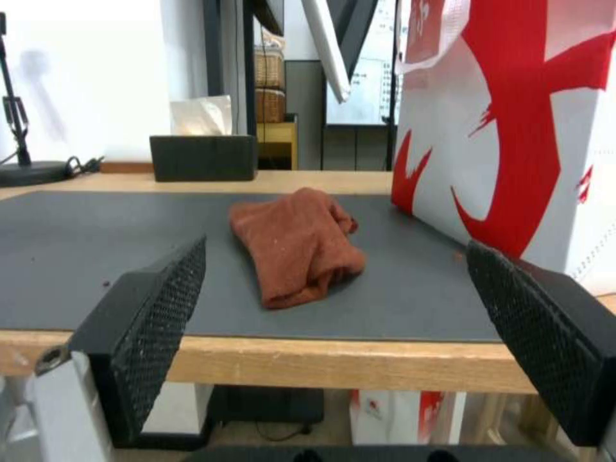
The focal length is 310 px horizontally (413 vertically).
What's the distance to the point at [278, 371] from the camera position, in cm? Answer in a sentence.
From where the picture was taken, the point at [278, 371] is about 21.4 centimeters away.
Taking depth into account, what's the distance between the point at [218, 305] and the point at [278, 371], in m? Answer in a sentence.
The real-world distance between the point at [218, 305] and the point at [278, 371] is approximately 0.070 meters.
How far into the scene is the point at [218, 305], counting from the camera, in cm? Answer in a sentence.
The point at [218, 305] lies at roughly 25.2 centimeters from the camera.
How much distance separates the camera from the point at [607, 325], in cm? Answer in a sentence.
Along the camera's viewing axis, the point at [607, 325] is 7.6 centimeters out.
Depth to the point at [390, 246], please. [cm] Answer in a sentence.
The point at [390, 246] lies at roughly 36.7 centimeters from the camera.
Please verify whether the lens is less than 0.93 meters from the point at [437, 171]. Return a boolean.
True
